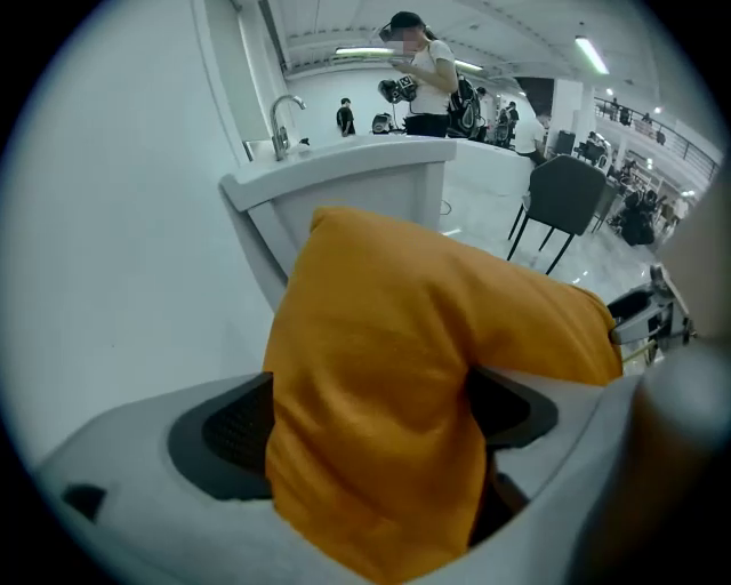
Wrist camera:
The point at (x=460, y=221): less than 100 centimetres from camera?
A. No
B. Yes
A. No
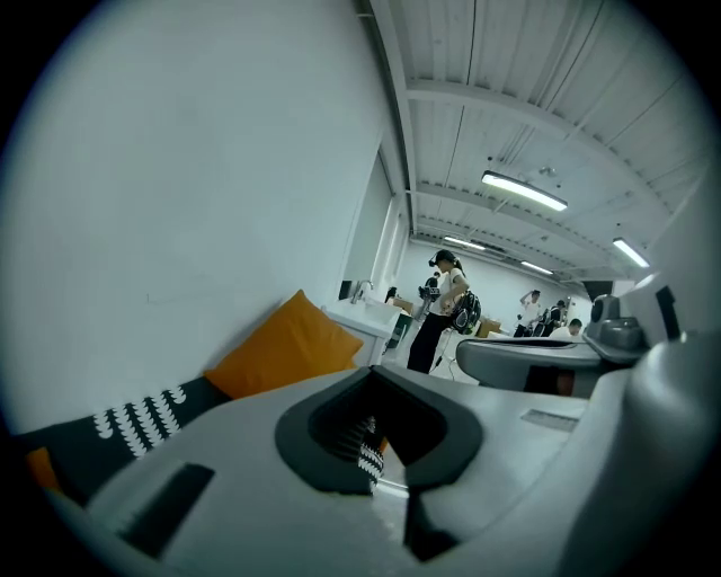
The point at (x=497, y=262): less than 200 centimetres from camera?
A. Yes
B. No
B. No
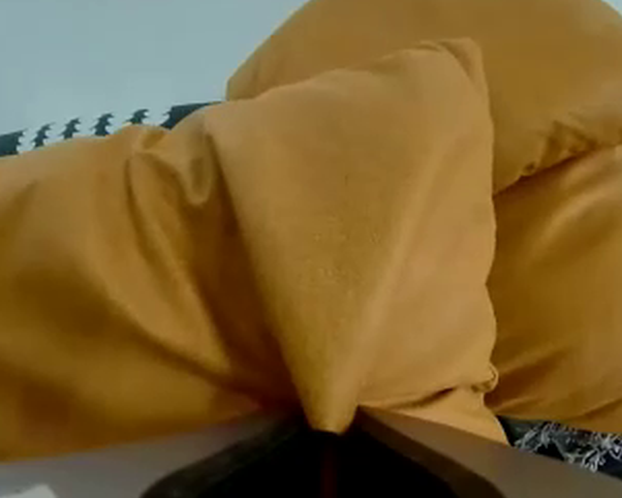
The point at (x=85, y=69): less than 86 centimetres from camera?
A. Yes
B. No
A. Yes
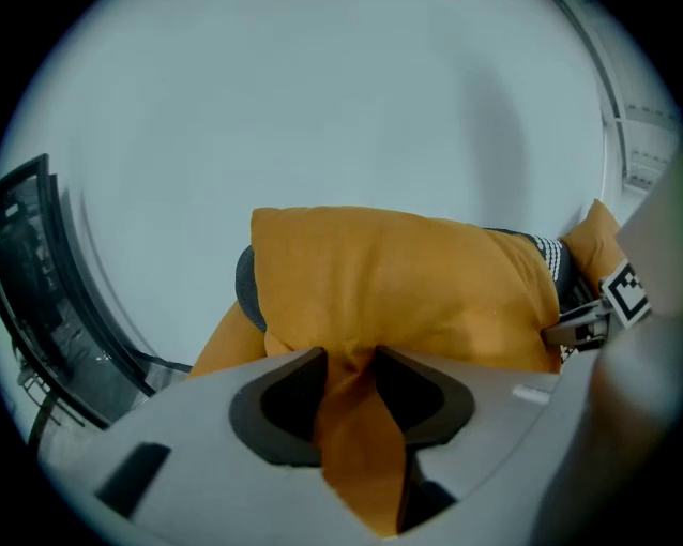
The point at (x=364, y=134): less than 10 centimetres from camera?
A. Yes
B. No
B. No
